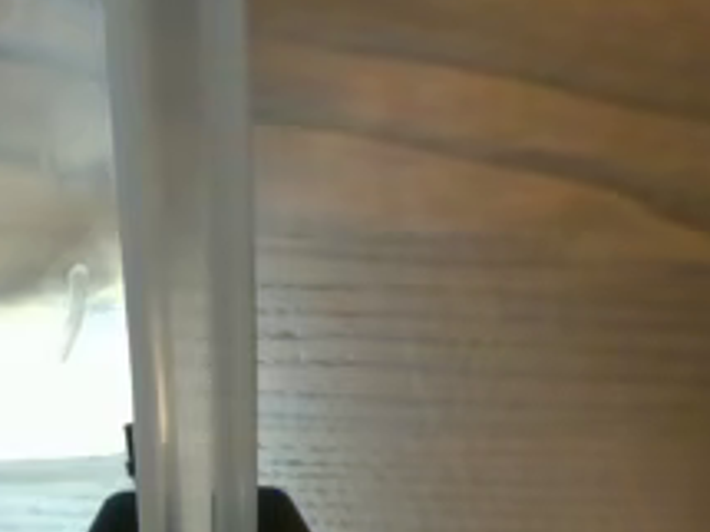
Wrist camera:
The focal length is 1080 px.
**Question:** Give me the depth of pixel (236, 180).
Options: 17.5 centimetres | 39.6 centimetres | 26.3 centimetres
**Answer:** 17.5 centimetres

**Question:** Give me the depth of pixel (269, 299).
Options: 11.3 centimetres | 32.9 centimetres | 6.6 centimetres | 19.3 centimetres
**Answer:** 19.3 centimetres

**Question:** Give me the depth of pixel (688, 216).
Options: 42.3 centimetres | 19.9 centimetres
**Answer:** 19.9 centimetres

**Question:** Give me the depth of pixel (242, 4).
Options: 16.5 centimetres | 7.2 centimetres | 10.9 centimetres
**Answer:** 16.5 centimetres

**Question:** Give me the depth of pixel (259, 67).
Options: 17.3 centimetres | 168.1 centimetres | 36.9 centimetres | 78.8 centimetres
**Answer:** 17.3 centimetres

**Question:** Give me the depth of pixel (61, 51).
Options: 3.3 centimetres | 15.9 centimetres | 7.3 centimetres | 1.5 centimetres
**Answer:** 15.9 centimetres

